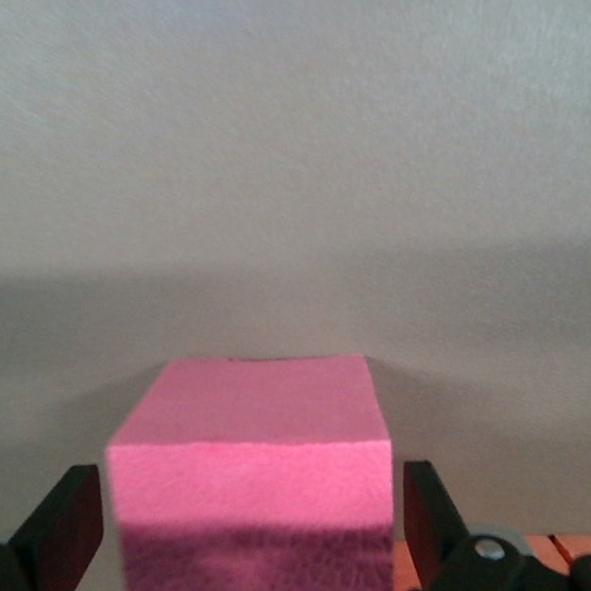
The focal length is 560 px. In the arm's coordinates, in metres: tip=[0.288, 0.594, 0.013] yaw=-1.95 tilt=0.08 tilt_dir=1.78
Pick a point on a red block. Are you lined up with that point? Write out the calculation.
Red block: at (246, 478)
Going straight down, the gripper lands at: (253, 474)
Gap right in the picture ≈ 0.004 m
Gap up in the picture ≈ 0.021 m
Picture right, in the arm's axes = (cos(yaw), sin(yaw)) = (cos(-1.95), sin(-1.95)) = (-0.370, -0.929)
Picture up, in the arm's axes = (-sin(yaw), cos(yaw)) = (0.929, -0.370)
Move = gap right · picture right + gap up · picture up = 0.004 · (-0.370, -0.929) + 0.021 · (0.929, -0.370) = (0.018, -0.011) m
Goal = tip + move = (0.288, 0.594) + (0.018, -0.011) = (0.306, 0.583) m
Distance to move = √(0.018² + (-0.011)²) = 0.021 m
Lined up (within 0.02 m)? 0.021 ≥ 0.02, so no
